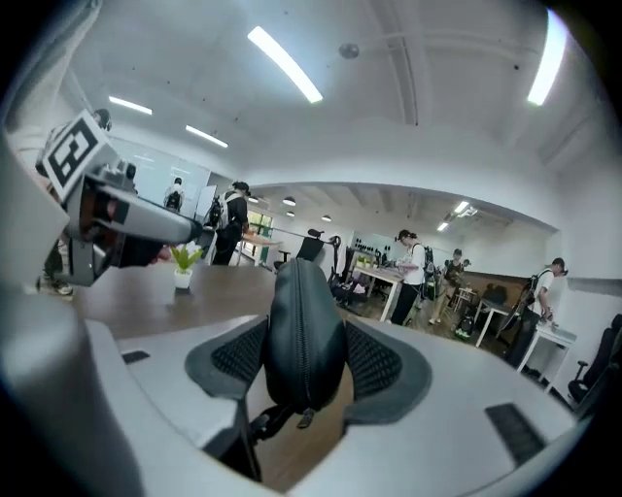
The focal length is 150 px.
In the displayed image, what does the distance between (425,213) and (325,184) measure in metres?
3.46

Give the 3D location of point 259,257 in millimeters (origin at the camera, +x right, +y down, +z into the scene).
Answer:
(-726, 197, 2085)

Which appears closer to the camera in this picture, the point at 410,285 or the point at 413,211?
the point at 410,285

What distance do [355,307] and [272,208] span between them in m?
4.98

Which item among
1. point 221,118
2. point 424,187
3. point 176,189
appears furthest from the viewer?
point 221,118

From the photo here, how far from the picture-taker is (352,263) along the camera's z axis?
2390 millimetres

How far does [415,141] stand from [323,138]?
188.9cm

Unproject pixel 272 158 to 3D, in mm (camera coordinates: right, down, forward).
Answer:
(-1027, -2466, 3800)

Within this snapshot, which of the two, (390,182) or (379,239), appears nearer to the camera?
(390,182)

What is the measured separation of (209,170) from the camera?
3968 mm

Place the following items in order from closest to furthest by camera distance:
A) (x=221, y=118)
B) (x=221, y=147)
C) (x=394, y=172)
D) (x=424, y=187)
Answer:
(x=424, y=187), (x=394, y=172), (x=221, y=118), (x=221, y=147)

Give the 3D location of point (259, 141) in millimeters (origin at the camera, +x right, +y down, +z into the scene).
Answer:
(-1589, -3329, 4020)

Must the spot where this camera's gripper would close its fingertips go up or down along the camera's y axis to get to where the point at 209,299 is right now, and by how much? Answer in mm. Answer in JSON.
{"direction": "down", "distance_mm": 113}

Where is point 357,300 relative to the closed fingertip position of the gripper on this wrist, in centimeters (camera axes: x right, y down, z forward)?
(62.6, 66.2, 163.5)

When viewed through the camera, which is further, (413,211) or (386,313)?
(413,211)

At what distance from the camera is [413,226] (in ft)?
13.87

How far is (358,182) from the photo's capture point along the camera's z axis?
2360 millimetres

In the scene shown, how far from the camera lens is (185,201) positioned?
3.62 metres

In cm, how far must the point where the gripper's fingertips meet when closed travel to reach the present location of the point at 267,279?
65.2

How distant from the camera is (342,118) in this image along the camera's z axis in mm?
2467

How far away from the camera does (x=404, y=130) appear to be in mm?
1866

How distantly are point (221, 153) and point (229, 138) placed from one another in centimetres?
61.0

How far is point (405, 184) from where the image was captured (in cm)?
189.6

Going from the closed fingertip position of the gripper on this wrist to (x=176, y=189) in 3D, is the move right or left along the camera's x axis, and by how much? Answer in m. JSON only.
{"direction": "left", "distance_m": 2.922}

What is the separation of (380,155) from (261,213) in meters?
5.01

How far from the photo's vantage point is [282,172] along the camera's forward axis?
349.3 centimetres

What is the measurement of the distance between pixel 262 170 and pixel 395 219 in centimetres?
449.9
